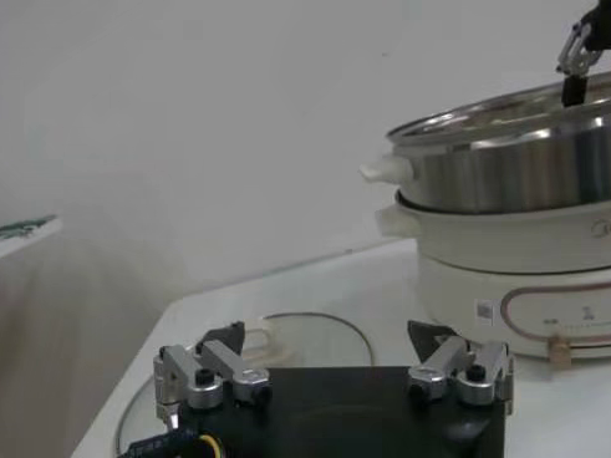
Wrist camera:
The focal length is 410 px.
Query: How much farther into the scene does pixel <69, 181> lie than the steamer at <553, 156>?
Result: around 42cm
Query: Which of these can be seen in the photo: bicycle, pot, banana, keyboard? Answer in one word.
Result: Pot
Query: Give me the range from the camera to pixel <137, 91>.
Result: around 69cm
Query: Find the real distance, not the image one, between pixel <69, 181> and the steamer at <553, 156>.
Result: around 73cm
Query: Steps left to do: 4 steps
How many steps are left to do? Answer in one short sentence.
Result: There are 4 steps left to do.
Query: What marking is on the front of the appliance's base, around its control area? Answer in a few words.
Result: A reddish-brown rounded outline
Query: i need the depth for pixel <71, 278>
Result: around 76cm
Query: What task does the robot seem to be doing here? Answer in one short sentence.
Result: It seems to be handling a steamer pot and its lid.
